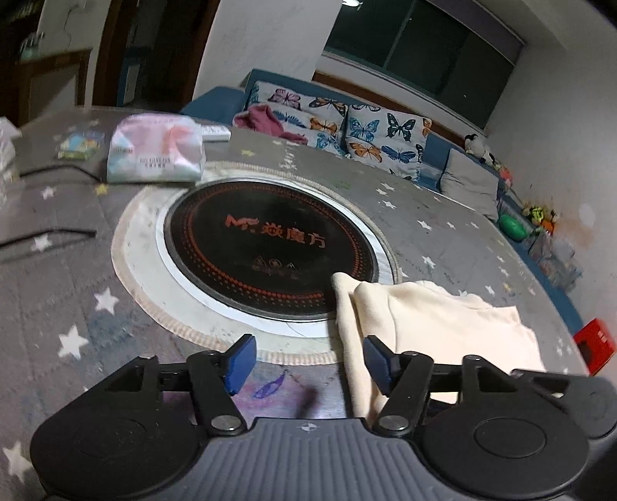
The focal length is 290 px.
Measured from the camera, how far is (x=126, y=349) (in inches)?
5.87

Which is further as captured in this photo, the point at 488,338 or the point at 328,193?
the point at 328,193

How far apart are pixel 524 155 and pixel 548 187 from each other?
48.1 centimetres

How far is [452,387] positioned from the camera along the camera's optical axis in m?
0.090

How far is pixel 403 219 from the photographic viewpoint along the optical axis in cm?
43.8

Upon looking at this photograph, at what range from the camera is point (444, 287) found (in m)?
0.326

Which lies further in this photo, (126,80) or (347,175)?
(126,80)

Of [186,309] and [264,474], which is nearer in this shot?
[264,474]

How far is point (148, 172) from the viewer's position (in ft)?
0.885

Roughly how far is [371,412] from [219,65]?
6.910 feet

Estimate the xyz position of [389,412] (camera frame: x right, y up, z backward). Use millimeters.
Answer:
(20, -36, -63)

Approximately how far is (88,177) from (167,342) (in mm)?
255

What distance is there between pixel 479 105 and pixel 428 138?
141.9cm

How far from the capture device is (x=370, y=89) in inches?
82.32

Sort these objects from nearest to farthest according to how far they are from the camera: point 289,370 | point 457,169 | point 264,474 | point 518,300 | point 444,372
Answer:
point 264,474, point 444,372, point 289,370, point 518,300, point 457,169

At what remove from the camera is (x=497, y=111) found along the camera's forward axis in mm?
2343

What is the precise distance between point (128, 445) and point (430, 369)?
0.093 meters

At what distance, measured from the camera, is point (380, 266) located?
1.054ft

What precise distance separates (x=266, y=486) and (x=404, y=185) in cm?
63.0

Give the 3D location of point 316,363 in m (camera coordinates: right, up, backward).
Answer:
(0.005, -0.067, -0.196)

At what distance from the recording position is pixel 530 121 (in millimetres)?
1899

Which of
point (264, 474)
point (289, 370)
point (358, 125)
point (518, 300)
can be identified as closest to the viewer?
point (264, 474)

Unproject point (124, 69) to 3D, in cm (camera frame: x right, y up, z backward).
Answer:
(-190.6, 205.8, -189.2)
